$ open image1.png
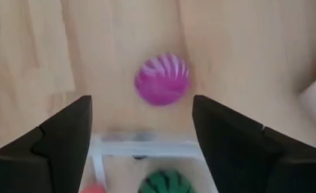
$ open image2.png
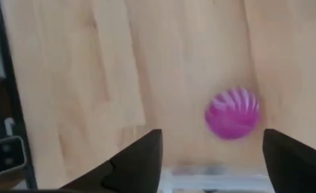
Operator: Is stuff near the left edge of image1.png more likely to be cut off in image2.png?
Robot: no
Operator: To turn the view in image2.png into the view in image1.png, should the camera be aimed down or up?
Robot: down
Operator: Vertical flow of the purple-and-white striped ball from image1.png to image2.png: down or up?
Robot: down
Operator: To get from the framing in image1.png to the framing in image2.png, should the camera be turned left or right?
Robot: left
